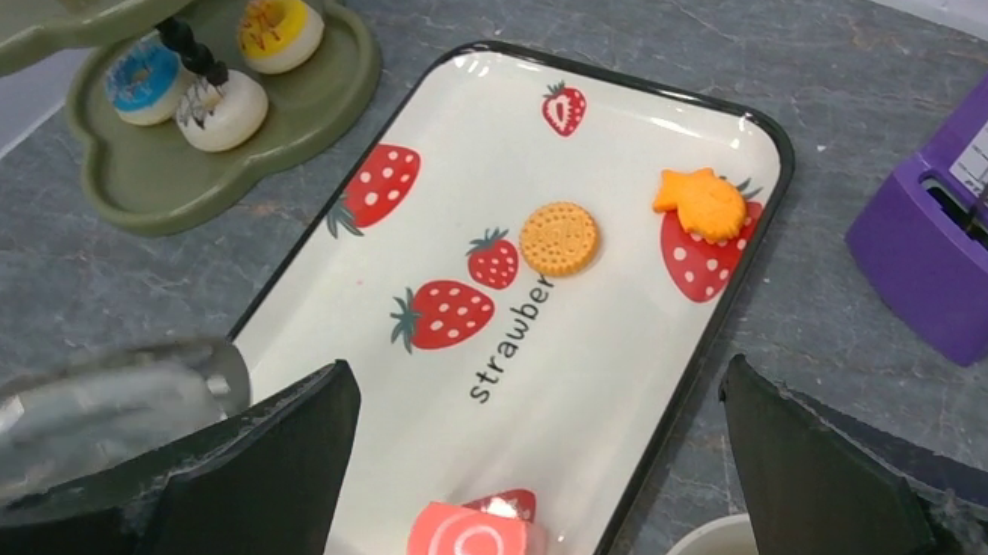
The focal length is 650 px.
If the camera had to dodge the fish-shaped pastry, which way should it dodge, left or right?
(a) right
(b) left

(b) left

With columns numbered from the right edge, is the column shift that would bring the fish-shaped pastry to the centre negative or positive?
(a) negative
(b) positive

(b) positive

